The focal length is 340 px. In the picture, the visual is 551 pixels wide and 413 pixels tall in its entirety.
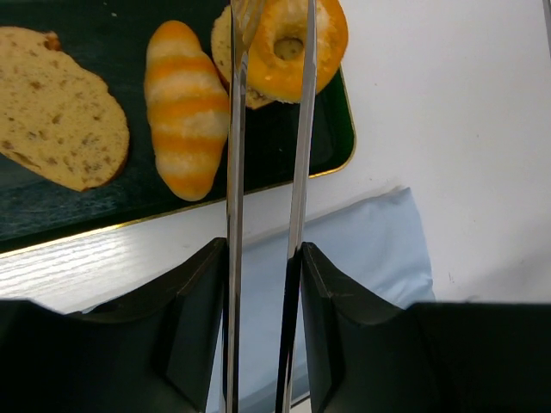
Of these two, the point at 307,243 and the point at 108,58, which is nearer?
the point at 307,243

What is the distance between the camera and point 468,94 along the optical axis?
389 millimetres

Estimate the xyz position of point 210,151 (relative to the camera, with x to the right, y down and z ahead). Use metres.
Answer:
(-0.048, -0.042, 0.248)

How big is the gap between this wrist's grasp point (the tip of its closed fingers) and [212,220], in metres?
0.14

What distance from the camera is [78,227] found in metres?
0.24

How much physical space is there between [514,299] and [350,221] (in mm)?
272

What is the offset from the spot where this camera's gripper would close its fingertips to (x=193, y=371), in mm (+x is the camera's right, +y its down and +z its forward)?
(-17, 28, -57)

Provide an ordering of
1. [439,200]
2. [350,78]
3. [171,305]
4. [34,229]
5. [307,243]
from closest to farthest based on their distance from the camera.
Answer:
1. [171,305]
2. [307,243]
3. [34,229]
4. [350,78]
5. [439,200]

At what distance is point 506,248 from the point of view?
41.5 cm

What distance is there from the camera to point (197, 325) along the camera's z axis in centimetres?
9.7

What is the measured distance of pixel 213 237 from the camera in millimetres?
284

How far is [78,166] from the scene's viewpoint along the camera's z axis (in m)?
0.22

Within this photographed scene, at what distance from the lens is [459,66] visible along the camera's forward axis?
383 millimetres

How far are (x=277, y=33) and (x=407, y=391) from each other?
25.3 centimetres

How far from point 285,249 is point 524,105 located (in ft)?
1.22

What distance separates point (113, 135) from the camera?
0.23 metres

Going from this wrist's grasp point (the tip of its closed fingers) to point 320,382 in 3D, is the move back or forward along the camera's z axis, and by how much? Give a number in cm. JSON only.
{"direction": "back", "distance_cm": 6.6}

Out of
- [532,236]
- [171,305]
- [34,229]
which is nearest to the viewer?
[171,305]

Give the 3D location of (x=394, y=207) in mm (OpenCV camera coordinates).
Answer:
(116, -2, 328)

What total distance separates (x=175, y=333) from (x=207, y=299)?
0.03 m

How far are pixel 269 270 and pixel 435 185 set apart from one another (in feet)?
0.70

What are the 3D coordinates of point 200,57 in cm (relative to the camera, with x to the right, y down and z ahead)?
(-5.4, -11.0, 24.2)

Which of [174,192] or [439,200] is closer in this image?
[174,192]

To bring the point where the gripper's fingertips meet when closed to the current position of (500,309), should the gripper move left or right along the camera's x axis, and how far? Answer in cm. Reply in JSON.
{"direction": "right", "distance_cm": 2.9}

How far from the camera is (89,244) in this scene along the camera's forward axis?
0.821 feet

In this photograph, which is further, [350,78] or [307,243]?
[350,78]

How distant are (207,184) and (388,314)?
0.666ft
